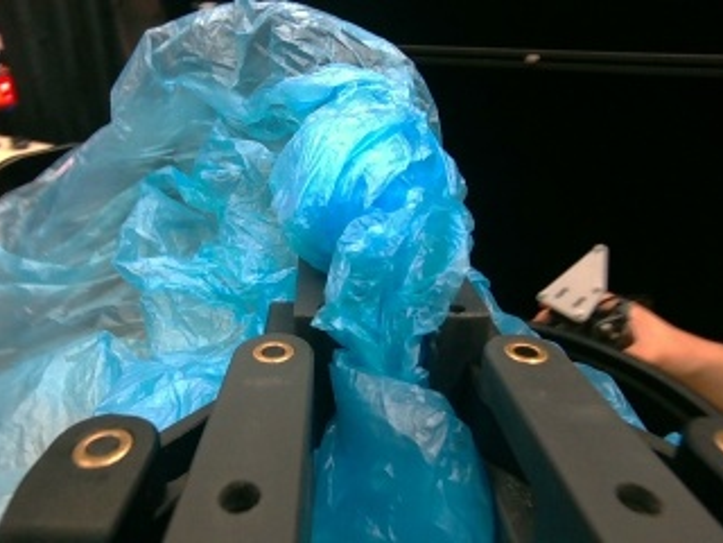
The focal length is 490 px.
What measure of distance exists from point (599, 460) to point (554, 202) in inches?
48.18

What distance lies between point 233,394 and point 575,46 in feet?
3.87

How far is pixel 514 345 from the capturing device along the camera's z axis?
8.1 centimetres

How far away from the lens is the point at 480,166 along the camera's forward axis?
48.46 inches

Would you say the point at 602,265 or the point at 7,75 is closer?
the point at 602,265

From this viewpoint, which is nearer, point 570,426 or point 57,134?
point 570,426

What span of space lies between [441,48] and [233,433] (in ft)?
4.04

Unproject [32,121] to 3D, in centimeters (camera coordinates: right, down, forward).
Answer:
(-138.8, -63.5, 197.2)

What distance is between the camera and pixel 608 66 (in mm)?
1019

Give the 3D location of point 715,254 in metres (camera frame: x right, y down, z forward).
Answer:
(0.749, -0.036, 1.084)

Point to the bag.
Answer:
(382, 306)

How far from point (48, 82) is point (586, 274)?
229.7cm

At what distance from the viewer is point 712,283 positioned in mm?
1108

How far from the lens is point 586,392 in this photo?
0.07 m

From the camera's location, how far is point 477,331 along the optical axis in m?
0.09

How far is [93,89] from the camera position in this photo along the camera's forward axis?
221.4 cm

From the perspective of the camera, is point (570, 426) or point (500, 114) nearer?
point (570, 426)

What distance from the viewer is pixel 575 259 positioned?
48.13 inches
